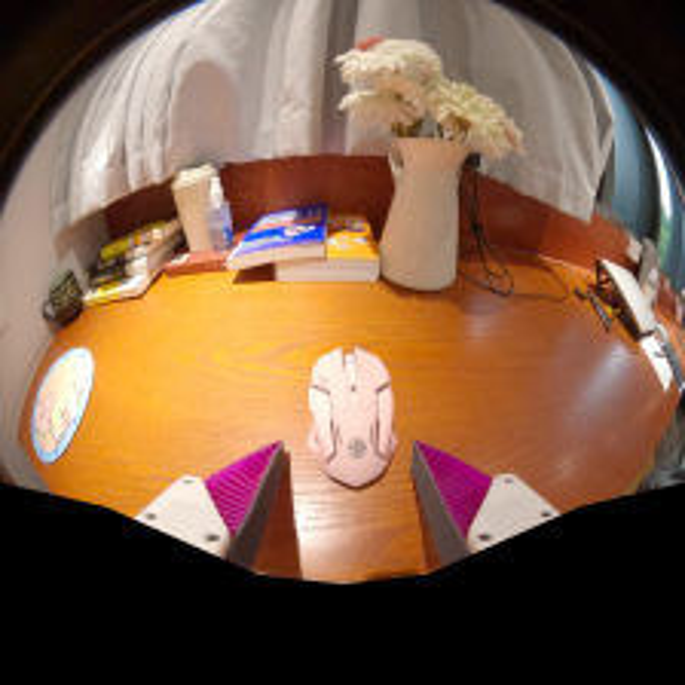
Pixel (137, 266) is 46 millimetres above the work surface.
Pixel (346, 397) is 41 millimetres above the work surface.
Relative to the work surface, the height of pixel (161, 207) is 113 millimetres.
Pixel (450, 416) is 0 millimetres above the work surface.
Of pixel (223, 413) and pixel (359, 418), pixel (359, 418) is higher.
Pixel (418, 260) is 46 millimetres above the work surface.
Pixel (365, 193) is 87 millimetres above the work surface.
